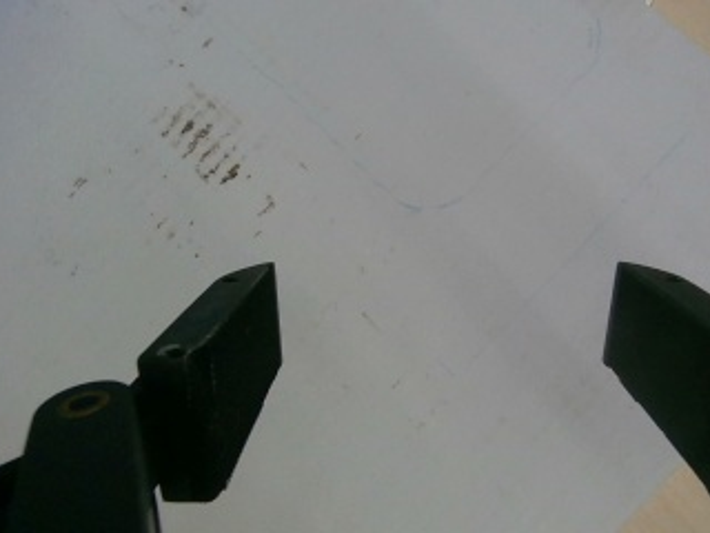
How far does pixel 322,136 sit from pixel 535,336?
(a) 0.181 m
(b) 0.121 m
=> a
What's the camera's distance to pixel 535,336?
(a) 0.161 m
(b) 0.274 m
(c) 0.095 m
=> b
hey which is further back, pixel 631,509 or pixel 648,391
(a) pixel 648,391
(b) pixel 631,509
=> b
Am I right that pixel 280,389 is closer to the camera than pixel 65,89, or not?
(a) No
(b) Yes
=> b
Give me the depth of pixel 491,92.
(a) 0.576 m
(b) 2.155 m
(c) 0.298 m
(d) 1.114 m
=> c
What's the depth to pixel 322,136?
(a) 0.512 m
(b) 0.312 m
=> b
